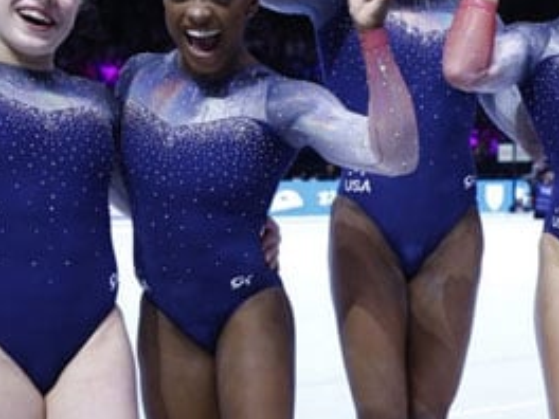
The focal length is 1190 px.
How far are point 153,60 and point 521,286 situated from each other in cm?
700

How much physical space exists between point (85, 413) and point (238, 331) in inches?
14.9

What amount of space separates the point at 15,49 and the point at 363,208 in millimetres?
969

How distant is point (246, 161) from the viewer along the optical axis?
2.72 m

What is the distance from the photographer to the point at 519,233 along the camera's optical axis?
14987 millimetres

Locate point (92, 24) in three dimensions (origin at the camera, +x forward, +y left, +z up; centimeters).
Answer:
(298, 44, 44)

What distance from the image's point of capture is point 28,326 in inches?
101

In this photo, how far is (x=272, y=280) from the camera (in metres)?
2.80

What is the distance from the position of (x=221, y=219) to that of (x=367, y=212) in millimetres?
561

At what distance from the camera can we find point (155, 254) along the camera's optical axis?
277cm

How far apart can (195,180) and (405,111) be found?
49cm

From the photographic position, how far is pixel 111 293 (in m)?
2.69

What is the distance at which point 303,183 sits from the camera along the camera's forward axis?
761 inches

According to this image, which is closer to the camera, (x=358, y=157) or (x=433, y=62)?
(x=358, y=157)

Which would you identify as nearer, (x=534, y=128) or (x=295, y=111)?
(x=295, y=111)

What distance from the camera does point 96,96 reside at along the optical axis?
2.73m

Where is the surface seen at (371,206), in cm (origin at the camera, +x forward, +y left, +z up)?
(315, -24, 1)

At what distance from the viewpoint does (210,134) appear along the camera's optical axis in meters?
2.71

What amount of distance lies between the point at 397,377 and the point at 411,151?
0.75 metres

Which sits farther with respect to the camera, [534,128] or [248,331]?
[534,128]

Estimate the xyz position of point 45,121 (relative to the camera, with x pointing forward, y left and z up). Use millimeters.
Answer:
(2614, 481, 181)
